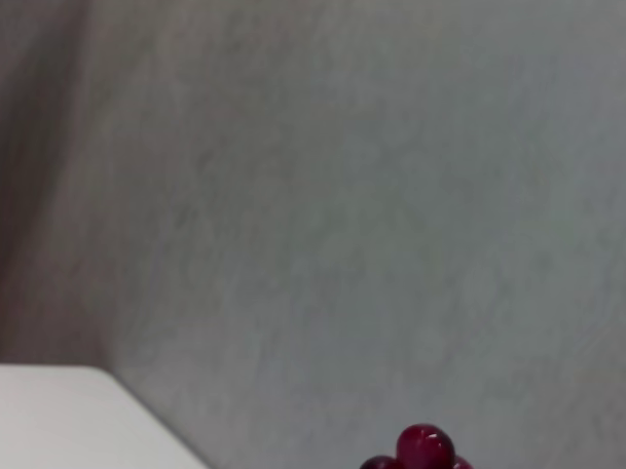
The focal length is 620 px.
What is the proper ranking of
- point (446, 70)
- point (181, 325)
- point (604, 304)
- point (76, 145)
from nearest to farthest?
point (604, 304), point (446, 70), point (181, 325), point (76, 145)

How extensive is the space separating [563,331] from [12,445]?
520mm

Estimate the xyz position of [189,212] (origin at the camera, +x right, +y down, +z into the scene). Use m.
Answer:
(-0.162, -0.028, 0.820)

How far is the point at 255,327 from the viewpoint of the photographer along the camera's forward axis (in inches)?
28.96

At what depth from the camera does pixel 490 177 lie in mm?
585

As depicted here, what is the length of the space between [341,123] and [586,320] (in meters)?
0.322

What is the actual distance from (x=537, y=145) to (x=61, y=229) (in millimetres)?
731

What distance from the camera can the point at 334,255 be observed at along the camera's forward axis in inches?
26.72

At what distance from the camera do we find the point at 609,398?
1.636 ft

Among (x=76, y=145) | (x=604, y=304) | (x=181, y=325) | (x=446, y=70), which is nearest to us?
(x=604, y=304)

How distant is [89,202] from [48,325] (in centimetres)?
20.6

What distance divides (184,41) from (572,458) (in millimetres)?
689

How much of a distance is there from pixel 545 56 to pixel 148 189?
0.545m

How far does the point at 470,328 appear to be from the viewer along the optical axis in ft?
1.894

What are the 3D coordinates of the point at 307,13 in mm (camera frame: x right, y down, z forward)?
(-6, -256, 726)

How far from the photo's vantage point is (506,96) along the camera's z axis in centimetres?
58.3

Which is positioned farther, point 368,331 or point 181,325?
point 181,325

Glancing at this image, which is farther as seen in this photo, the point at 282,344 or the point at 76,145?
the point at 76,145

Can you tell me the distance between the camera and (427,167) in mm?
623

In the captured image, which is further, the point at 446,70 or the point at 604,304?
the point at 446,70

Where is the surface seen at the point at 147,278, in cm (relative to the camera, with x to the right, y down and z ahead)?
(-22.6, 6.1, 85.6)

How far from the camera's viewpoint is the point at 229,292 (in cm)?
76.8

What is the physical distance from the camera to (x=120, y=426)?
0.733m
